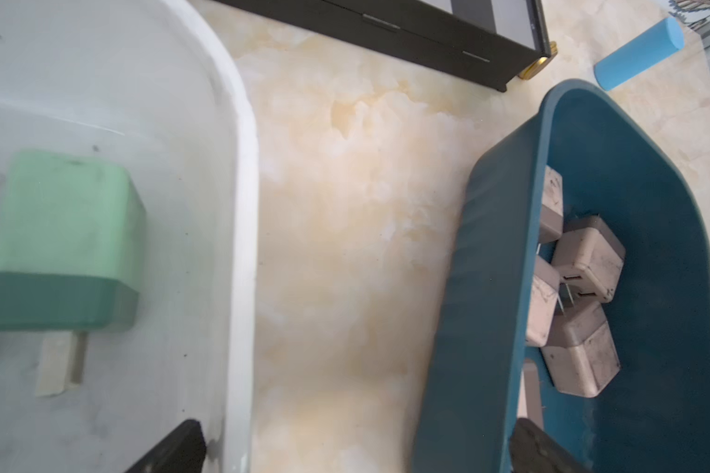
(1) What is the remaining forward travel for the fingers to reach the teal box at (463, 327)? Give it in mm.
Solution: 60 mm.
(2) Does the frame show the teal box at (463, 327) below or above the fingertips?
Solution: Above.
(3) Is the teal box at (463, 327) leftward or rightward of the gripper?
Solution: Right.
